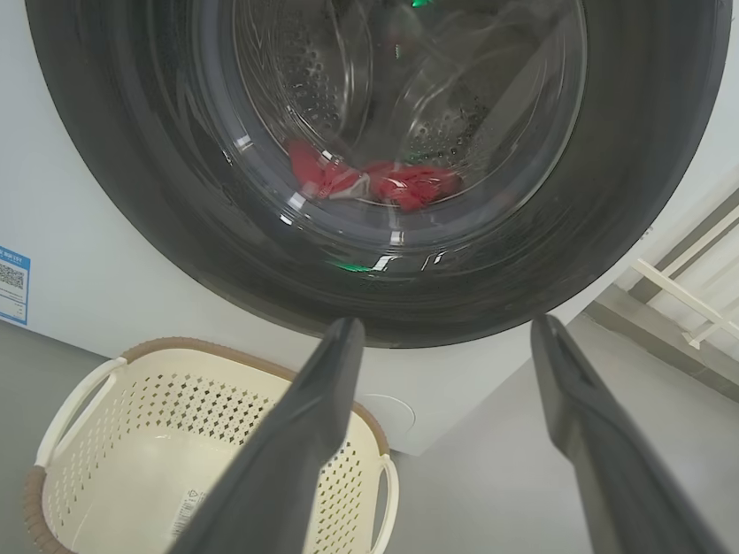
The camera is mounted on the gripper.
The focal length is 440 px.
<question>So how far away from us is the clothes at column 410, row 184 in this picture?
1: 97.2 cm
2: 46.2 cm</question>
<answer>2: 46.2 cm</answer>
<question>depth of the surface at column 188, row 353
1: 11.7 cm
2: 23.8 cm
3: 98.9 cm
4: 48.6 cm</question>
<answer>4: 48.6 cm</answer>
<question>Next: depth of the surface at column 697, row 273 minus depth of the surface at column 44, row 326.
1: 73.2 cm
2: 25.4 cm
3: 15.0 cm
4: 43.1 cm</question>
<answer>1: 73.2 cm</answer>
